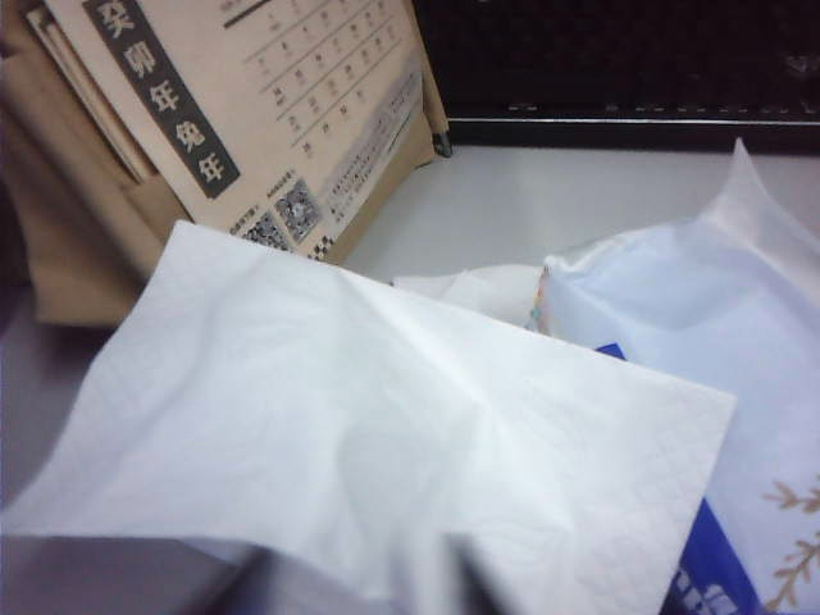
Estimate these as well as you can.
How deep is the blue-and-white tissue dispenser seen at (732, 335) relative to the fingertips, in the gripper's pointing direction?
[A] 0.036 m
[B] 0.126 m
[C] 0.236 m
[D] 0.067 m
D
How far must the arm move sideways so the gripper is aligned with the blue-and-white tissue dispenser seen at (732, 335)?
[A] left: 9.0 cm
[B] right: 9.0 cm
B
